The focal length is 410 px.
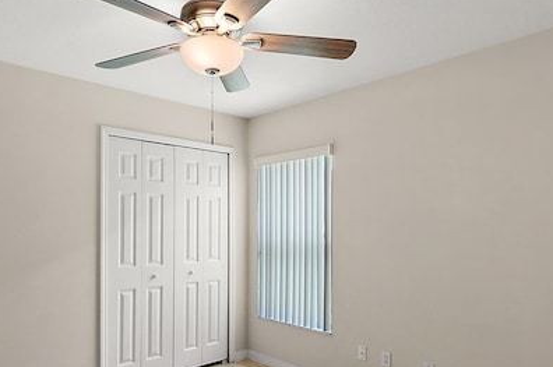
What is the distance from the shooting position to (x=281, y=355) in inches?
153

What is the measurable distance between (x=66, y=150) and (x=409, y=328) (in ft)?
9.62

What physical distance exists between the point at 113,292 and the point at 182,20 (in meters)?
2.34

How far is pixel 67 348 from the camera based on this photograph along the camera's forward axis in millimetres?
2997

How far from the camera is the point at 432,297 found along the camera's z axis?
9.56 feet

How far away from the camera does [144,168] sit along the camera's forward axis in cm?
360

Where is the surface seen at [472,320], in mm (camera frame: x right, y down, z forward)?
(1292, 910, 2708)

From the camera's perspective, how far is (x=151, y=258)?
3.59 meters

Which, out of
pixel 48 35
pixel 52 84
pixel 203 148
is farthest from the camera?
pixel 203 148

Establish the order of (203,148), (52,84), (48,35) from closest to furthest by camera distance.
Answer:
1. (48,35)
2. (52,84)
3. (203,148)

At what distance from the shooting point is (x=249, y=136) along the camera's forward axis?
14.7 ft

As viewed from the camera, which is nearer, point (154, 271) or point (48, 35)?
point (48, 35)

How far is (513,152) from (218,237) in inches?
104

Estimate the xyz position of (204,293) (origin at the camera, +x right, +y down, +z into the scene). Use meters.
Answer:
(-0.71, 1.09, 3.95)

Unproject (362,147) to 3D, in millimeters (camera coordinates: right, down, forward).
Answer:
(697, -284, 3456)

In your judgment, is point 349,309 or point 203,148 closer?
point 349,309

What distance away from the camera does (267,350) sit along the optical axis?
402 centimetres

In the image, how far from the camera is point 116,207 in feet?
11.1

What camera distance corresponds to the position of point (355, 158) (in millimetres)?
3491

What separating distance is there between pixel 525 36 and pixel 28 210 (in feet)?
11.4

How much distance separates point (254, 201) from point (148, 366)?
1.89 metres

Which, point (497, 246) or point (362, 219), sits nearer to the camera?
point (497, 246)

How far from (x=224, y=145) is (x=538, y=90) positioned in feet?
8.81
